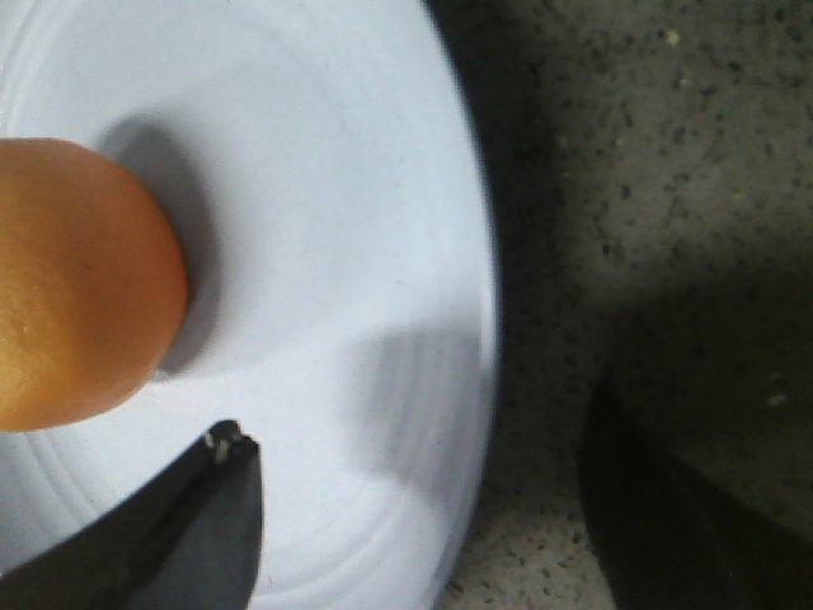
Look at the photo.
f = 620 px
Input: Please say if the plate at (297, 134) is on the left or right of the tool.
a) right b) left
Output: b
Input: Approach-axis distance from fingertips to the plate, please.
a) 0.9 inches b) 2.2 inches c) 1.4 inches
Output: b
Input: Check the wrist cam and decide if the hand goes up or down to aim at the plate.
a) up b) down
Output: a
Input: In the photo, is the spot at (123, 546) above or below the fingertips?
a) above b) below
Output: b
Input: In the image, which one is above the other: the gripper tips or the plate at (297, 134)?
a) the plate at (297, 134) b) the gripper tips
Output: a
